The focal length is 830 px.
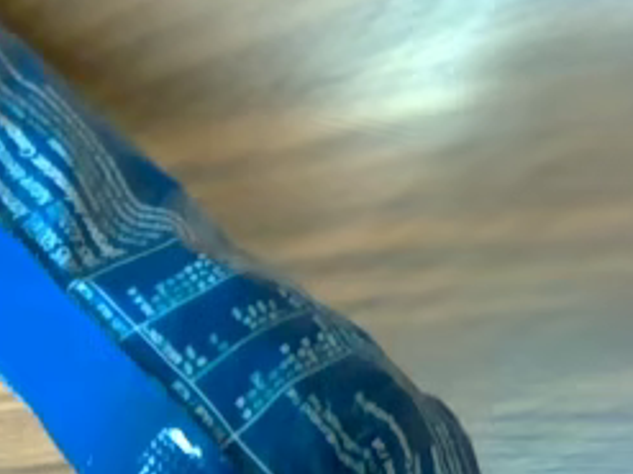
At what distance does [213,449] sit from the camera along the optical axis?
3.04 inches

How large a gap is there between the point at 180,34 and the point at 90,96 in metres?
0.025

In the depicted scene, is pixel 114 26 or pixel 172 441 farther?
pixel 114 26

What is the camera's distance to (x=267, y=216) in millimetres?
173

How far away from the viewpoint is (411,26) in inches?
6.23

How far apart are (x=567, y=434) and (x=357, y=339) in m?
0.085

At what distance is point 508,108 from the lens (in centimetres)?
15.6

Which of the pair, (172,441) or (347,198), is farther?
(347,198)

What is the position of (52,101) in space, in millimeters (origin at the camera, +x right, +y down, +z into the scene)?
(-40, -21, 124)

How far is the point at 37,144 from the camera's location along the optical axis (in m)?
0.112

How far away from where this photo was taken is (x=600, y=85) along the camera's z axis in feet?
0.497

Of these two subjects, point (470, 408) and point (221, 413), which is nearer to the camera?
point (221, 413)

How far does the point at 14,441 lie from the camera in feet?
0.663

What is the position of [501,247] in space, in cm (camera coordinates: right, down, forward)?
(3.4, 0.2, 16.1)

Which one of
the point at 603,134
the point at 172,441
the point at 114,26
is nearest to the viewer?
the point at 172,441

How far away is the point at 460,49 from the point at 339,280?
0.051m

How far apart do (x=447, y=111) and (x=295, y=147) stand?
3.1 centimetres

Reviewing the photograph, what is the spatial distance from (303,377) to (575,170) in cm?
9.0

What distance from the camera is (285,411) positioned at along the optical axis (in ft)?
0.266

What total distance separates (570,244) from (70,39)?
111 mm

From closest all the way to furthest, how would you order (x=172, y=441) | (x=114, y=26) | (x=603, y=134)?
(x=172, y=441) → (x=603, y=134) → (x=114, y=26)

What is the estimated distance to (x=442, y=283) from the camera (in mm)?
166

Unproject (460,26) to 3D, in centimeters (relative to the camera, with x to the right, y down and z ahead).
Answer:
(2.6, -3.9, 15.6)
